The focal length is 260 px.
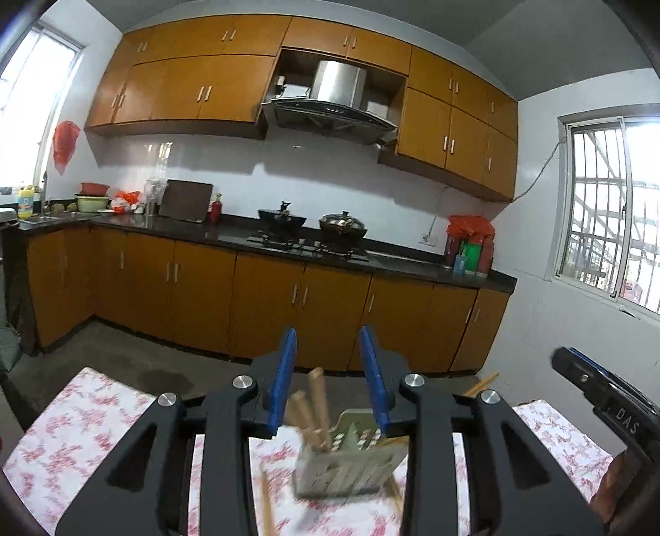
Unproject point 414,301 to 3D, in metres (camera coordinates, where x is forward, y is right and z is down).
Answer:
(1.483, 0.509, 0.204)

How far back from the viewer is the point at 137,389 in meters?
0.93

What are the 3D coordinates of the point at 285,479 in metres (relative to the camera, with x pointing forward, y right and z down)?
(0.272, -0.064, 0.306)

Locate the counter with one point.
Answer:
[81,430]

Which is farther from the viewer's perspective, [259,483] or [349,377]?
[349,377]

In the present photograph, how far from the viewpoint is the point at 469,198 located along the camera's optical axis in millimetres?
1979

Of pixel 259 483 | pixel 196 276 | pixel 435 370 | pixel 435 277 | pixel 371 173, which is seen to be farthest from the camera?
pixel 371 173

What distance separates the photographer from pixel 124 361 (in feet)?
3.50

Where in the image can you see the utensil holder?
(348, 459)

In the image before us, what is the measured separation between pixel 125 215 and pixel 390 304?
1936 millimetres

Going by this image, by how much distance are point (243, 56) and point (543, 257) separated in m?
2.45

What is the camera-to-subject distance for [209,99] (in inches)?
48.75

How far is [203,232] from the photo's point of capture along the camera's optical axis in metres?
1.38

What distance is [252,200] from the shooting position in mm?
1769

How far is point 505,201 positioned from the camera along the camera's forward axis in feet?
5.67

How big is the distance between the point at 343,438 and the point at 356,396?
1.24 meters

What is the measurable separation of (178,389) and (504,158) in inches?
106.46

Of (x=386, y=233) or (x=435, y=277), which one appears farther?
(x=386, y=233)

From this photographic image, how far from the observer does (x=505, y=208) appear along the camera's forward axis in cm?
174.2
